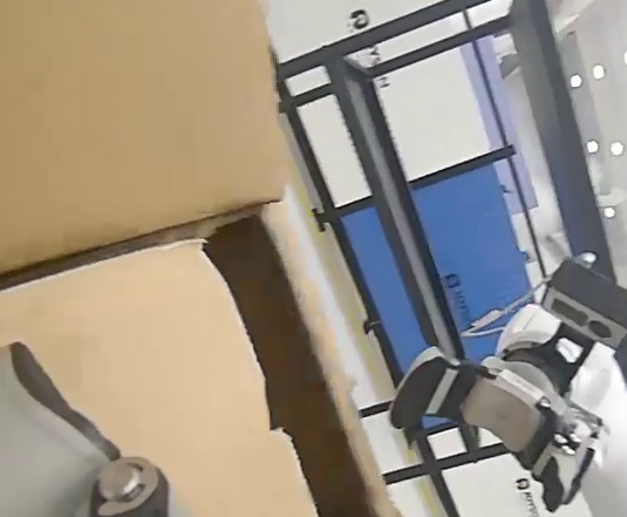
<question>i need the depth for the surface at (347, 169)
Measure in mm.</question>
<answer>3124 millimeters</answer>
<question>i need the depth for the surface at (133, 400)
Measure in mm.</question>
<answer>172 millimeters</answer>
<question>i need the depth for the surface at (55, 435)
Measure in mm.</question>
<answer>94 millimeters</answer>
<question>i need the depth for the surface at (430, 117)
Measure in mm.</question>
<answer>2981 millimeters</answer>
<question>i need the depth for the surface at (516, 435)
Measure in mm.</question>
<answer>375 millimeters</answer>
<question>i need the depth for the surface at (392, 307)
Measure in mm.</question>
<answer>3181 millimeters</answer>
